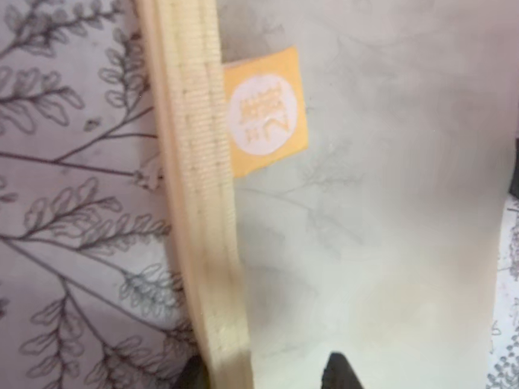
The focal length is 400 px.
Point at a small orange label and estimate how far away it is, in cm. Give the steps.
Position in the image: (267, 111)
Edge pixels: (258, 58), (271, 163)
Span in the image = √((271 − 258)² + (163 − 58)²) = 106 px
Real span ≈ 2.1 cm
Depth = focal length × real span / span in the image = 400 × 2.1 / 106 = 7.9 cm
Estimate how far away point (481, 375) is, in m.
0.174
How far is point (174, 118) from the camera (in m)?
0.072
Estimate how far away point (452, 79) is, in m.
0.118
